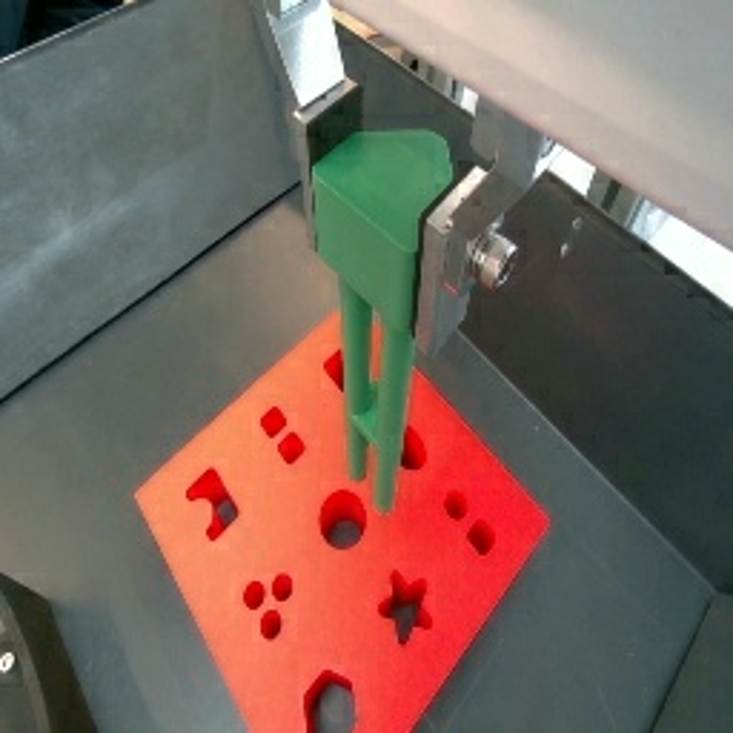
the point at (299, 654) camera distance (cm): 30
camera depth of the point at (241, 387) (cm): 44
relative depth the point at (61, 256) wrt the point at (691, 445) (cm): 12
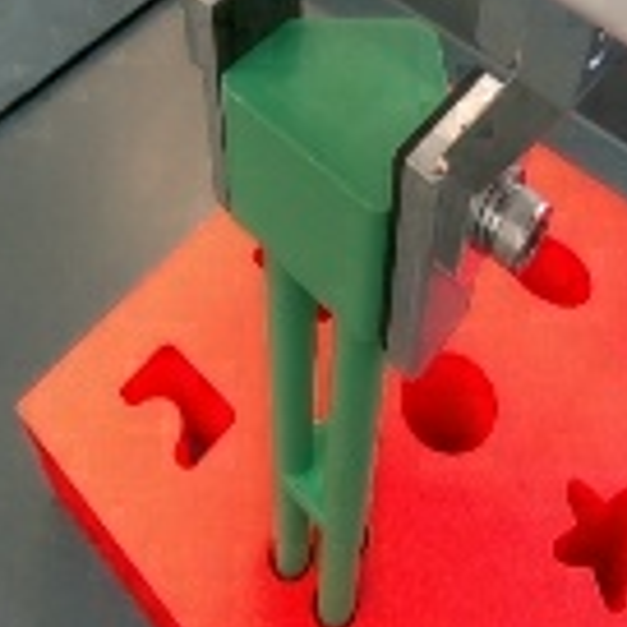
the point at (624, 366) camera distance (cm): 27
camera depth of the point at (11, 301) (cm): 36
